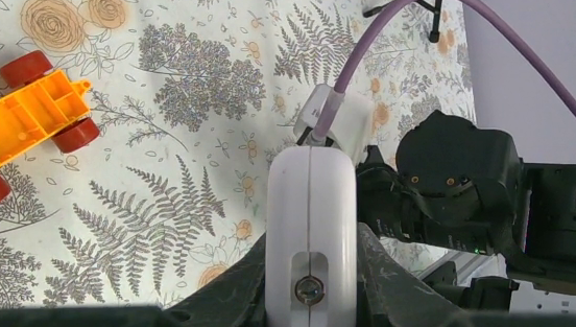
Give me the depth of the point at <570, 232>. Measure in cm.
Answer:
26.2 cm
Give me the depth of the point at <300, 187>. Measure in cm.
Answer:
8.1 cm
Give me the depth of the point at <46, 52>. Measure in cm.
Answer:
31.6 cm
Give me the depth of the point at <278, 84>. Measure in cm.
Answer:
46.7 cm
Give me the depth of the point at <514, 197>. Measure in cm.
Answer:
27.1 cm
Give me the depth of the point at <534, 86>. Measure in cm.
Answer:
77.9 cm
